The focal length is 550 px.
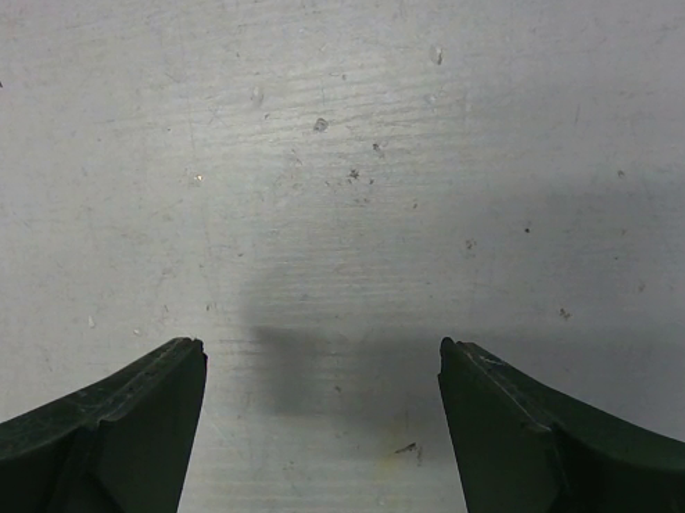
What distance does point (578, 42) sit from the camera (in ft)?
0.476

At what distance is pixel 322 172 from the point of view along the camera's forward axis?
0.161m

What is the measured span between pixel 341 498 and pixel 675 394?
0.102m

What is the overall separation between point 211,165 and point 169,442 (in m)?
0.085

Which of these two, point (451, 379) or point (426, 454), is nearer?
point (451, 379)

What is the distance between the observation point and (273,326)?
170 mm

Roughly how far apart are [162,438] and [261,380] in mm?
61

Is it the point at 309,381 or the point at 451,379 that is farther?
the point at 309,381

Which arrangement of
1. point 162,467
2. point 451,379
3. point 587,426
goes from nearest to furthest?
point 587,426 < point 162,467 < point 451,379

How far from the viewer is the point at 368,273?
162mm

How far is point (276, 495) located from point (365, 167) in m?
0.109

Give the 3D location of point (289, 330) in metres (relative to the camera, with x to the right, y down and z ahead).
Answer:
(-0.017, 0.023, 0.169)

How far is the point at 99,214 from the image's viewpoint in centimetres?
17.6

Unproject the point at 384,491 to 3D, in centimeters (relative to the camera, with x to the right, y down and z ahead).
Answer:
(1.3, 7.3, 16.9)

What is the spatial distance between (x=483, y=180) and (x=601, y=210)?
0.032 m

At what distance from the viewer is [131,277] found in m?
0.177

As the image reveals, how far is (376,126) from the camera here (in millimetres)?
157

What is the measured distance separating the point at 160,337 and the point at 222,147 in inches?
2.57

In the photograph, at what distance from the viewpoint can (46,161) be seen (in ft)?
0.582

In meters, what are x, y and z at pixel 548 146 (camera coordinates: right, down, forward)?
(0.056, -0.030, 0.149)

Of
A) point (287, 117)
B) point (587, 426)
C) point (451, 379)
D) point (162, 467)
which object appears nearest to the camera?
point (587, 426)

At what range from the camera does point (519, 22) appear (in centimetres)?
14.7

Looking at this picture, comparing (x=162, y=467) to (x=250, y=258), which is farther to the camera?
(x=250, y=258)
